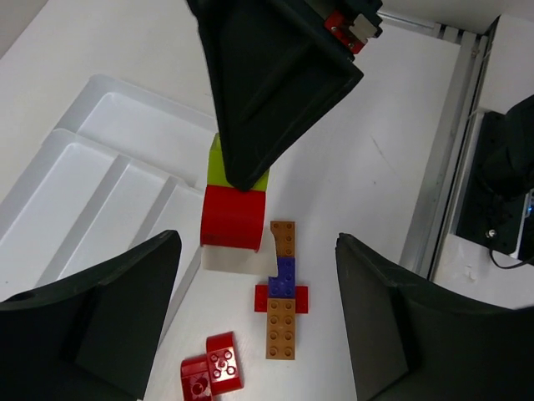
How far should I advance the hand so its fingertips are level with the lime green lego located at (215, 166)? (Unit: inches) 1.7 inches
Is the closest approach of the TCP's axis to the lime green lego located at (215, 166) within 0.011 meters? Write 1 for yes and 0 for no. 0
